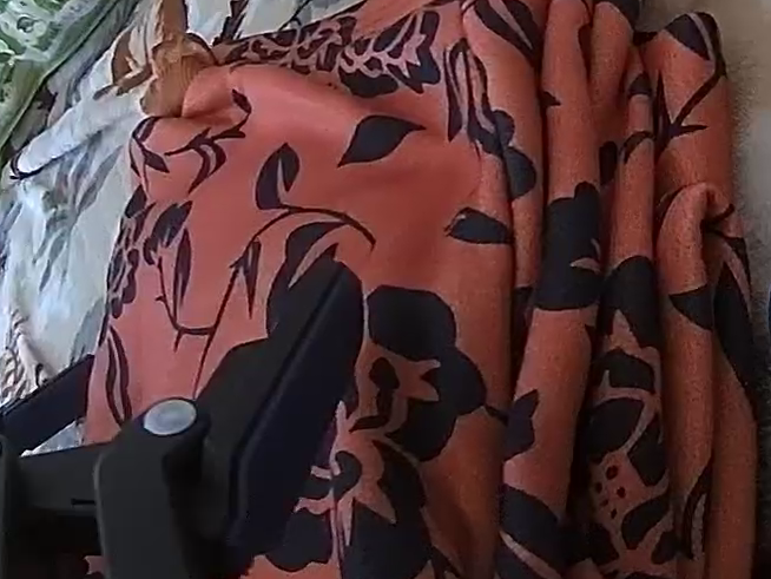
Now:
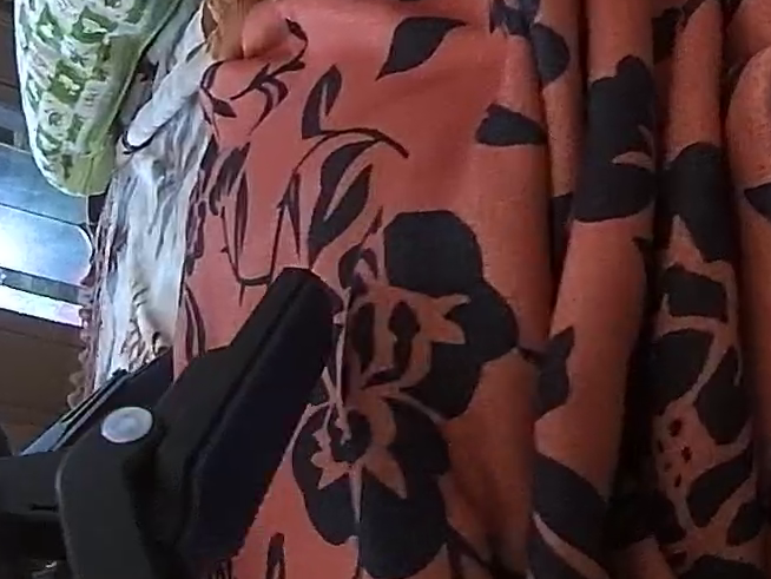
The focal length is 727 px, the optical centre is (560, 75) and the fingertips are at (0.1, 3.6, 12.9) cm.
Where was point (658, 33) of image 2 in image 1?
[603, 162]
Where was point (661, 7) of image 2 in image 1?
[605, 140]
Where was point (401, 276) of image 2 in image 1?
[383, 338]
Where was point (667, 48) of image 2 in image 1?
[610, 175]
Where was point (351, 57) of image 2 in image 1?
[307, 139]
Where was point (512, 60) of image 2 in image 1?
[488, 175]
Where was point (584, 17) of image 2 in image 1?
[546, 144]
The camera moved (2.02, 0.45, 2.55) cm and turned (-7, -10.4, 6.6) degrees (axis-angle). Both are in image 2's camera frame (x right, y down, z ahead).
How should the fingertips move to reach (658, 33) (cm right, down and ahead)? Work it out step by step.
Same point in image 1: (603, 162)
Lens distortion: small
Without the rotation = (603, 162) rotated by (7, 10.4, -6.6) degrees = (742, 61)
Disparity in x = 742 - 658 = 84 px
Pixels from centre = 742 - 560 = 182 px
Depth = (focal length * move right - pixels from centre * move ahead) / disparity = (727 * 2.02 - 182 * 2.55) / 84 = (1468.54 - 464.1) / 84 = 1004.44 / 84 = 12.0 cm
Right of the camera = (x - centre x) * depth / focal length = (658 - 560) * 12.0 / 727 = 1.6 cm
Down from the camera = (y - centre y) * depth / focal length = (33 - 75) * 12.0 / 727 = -0.7 cm
From the fingertips = (right, down, depth) - fingertips = (1.6, -0.7, 12.0) - (0.1, 3.6, 12.9) = (1.5, -4.3, -0.9) cm
Between the fingers? no
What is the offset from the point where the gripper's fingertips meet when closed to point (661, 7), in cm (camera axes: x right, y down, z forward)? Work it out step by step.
Same point in image 1: (605, 140)
Lens distortion: small
Without the rotation = (605, 140) rotated by (7, 10.4, -6.6) degrees = (742, 38)
Disparity in x = 742 - 661 = 81 px
Pixels from centre = 742 - 560 = 182 px
Depth = (focal length * move right - pixels from centre * move ahead) / disparity = (727 * 2.02 - 182 * 2.55) / 81 = (1468.54 - 464.1) / 81 = 1004.44 / 81 = 12.4 cm
Right of the camera = (x - centre x) * depth / focal length = (661 - 560) * 12.4 / 727 = 1.7 cm
Down from the camera = (y - centre y) * depth / focal length = (7 - 75) * 12.4 / 727 = -1.2 cm
From the fingertips = (right, down, depth) - fingertips = (1.7, -1.2, 12.4) - (0.1, 3.6, 12.9) = (1.6, -4.8, -0.5) cm
Between the fingers? no
